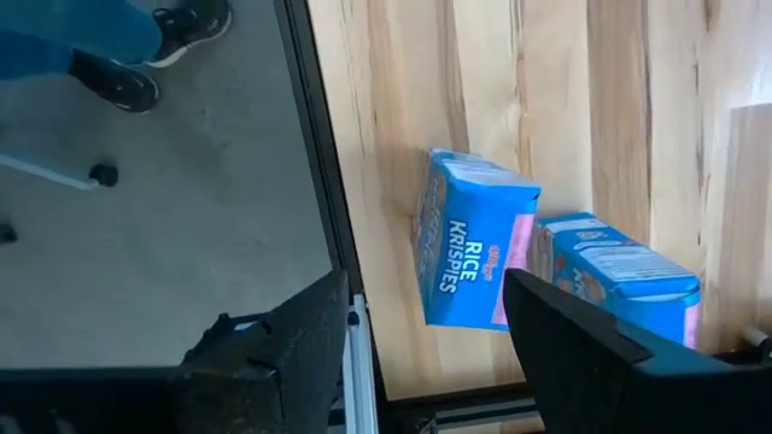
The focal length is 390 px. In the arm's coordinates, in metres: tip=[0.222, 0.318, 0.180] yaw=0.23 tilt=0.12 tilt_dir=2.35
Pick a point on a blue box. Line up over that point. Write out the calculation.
Blue box: pixel (585, 258)
Going straight down, the gripper lands at: (424, 200)
Offset right in the picture ≈ 0.089 m
Offset up in the picture ≈ -0.032 m
Picture right, in the arm's axes = (cos(yaw), sin(yaw)) = (cos(0.23), sin(0.23)) = (0.974, 0.228)
Picture up, in the arm's axes = (-sin(yaw), cos(yaw)) = (-0.228, 0.974)
Move = offset right × picture right + offset up × picture up = 0.089 × (0.974, 0.228) + (-0.032) × (-0.228, 0.974) = (0.094, -0.011) m
New position = tip + move = (0.222, 0.318) + (0.094, -0.011) = (0.316, 0.307) m
Distance to move = √(0.094² + (-0.011)²) = 0.095 m
Already lined up (within 0.02 m)? 0.095 ≥ 0.02, so no
